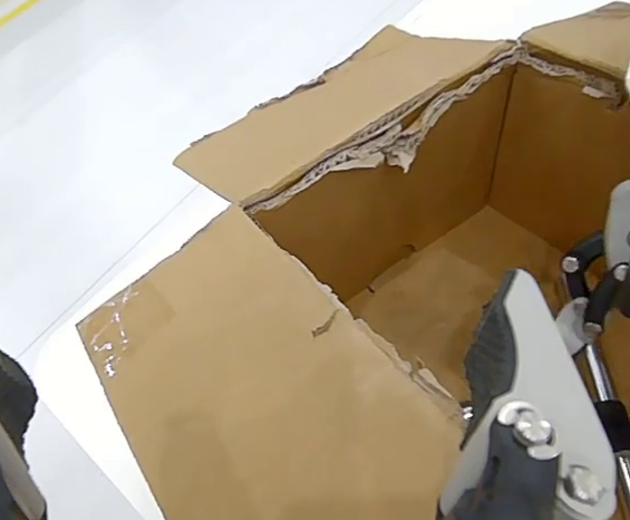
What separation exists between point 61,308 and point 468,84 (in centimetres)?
119.2

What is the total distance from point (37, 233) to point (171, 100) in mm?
625

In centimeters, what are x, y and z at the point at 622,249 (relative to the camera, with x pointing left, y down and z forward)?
(-14.7, -0.5, 28.2)

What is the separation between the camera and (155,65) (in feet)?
6.088

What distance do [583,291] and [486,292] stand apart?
4.77 inches

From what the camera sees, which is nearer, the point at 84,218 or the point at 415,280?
the point at 415,280

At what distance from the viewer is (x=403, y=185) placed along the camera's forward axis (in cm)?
39.2

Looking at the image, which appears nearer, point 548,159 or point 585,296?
point 585,296

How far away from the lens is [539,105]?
0.391 metres

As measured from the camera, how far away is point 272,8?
1.966m

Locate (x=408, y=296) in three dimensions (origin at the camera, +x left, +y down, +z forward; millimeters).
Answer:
(-72, 28, 442)

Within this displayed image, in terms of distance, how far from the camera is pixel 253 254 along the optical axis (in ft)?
0.939

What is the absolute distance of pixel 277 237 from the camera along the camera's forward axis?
33.5cm

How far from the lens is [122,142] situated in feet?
5.333

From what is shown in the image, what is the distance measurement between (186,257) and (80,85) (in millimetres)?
1861

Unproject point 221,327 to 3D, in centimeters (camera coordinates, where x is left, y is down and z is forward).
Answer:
(4.6, 3.3, 26.3)

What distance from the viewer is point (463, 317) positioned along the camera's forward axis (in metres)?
0.429

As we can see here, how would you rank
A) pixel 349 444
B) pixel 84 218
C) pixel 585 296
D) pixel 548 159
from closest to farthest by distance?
1. pixel 349 444
2. pixel 585 296
3. pixel 548 159
4. pixel 84 218

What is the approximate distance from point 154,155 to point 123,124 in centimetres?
22.3

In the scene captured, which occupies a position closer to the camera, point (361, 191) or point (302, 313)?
point (302, 313)

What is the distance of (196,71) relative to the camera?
179.5cm

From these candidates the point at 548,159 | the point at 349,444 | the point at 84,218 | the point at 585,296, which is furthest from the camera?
the point at 84,218

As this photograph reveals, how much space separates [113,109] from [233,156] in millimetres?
1573
